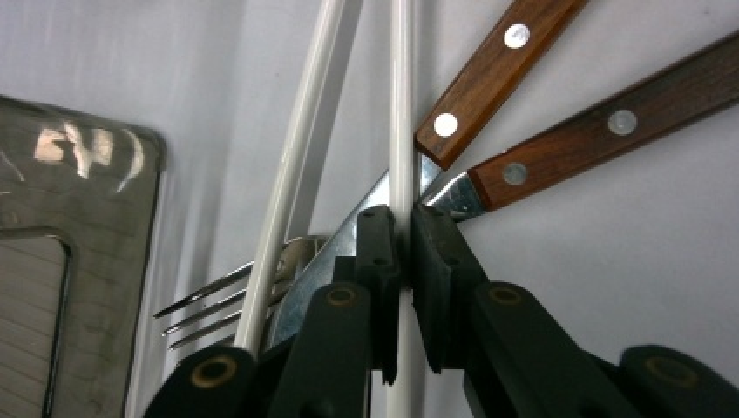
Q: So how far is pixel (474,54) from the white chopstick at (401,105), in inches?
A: 0.9 inches
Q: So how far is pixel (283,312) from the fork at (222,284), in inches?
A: 1.2 inches
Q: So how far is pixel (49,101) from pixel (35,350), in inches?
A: 4.1 inches
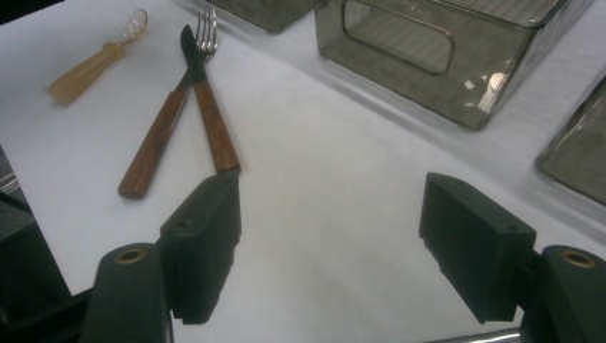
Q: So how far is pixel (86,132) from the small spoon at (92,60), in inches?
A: 3.3 inches
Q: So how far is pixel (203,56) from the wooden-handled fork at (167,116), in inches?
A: 3.3 inches
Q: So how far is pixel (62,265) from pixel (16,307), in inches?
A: 4.3 inches
